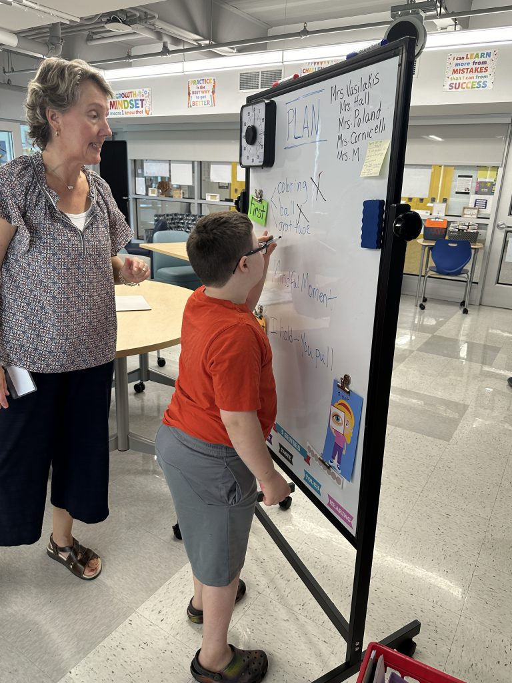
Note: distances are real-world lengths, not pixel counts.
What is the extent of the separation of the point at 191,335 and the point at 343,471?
0.54 metres

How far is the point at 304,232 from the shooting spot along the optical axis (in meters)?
1.36

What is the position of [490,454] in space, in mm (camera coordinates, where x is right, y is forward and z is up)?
(1377, 2801, -664)

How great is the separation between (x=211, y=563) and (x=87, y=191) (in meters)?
1.19

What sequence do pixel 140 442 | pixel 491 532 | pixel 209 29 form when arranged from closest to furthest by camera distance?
pixel 491 532 → pixel 140 442 → pixel 209 29

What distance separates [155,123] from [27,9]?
4004mm

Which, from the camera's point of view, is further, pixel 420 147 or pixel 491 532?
pixel 420 147

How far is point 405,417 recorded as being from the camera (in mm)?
3256

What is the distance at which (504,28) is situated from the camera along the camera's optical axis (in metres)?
3.91

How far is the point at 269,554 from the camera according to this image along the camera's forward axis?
1979 millimetres

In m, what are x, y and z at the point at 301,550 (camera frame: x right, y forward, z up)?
(0.19, 2.01, -0.88)

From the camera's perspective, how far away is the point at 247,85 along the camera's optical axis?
6.30 meters

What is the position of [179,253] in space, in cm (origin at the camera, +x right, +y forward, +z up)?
(-76, 474, 88)

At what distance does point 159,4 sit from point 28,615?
6.31 metres

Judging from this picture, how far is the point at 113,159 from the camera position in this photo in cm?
883

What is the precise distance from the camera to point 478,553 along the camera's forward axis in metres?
2.02

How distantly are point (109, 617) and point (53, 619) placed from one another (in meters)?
0.19

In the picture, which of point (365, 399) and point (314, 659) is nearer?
point (365, 399)

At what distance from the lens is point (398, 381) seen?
390cm

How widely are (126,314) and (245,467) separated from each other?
5.29 feet

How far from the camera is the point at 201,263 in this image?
1.18 meters

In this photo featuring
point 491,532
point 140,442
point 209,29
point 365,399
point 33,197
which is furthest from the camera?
point 209,29

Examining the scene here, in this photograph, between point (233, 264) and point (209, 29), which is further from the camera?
point (209, 29)
